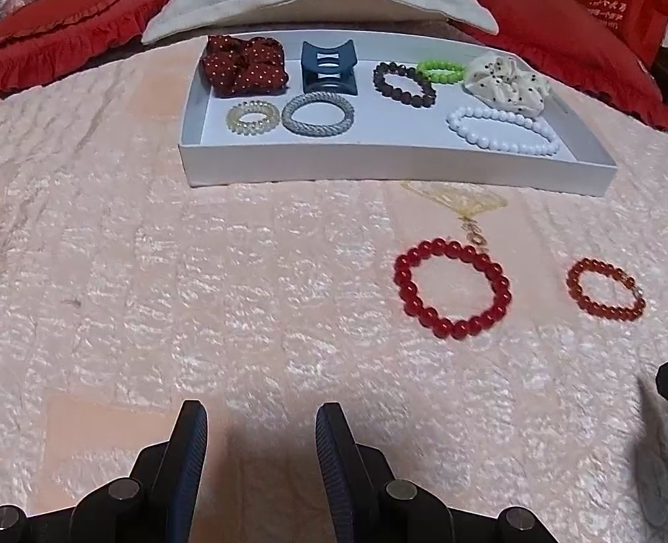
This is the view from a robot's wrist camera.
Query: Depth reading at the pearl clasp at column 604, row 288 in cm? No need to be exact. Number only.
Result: 23
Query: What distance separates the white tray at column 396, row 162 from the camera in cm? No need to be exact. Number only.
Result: 25
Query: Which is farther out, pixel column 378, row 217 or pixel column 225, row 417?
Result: pixel column 378, row 217
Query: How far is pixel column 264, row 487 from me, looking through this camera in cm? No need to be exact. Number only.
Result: 15
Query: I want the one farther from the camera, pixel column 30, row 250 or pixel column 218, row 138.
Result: pixel column 218, row 138
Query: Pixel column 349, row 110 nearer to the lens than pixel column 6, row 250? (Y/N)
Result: N
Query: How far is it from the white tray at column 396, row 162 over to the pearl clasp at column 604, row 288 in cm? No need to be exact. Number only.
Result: 16
